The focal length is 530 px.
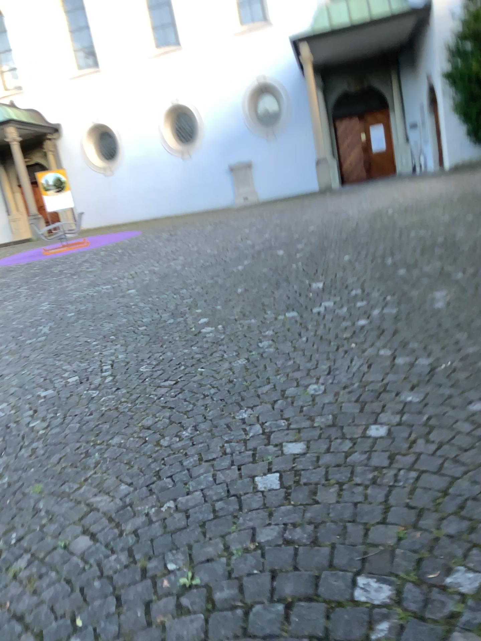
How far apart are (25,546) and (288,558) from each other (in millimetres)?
1089

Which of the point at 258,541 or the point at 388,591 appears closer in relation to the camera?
the point at 388,591

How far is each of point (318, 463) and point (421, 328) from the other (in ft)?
4.67

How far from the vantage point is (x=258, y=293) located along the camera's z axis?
4.97 metres

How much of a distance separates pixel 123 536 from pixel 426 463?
1.16 meters

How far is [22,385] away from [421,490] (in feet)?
10.2

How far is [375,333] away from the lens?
3.33 metres

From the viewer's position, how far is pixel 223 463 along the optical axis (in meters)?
2.34

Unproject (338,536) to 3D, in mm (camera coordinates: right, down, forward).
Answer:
(318, 715, 1712)

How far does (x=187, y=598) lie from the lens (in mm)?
1617

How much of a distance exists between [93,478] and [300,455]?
3.26ft

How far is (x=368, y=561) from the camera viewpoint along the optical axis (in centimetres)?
159

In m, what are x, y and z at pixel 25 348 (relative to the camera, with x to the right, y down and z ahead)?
(-1.98, 0.32, 4.92)

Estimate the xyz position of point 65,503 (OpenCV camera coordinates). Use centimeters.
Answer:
(-76, 83, 232)

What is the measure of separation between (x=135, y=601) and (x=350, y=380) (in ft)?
5.03

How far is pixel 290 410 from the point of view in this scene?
2637 mm

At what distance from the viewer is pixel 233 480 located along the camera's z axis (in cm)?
218

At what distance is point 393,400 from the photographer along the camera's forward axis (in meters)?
2.46

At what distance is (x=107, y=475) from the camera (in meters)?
2.48
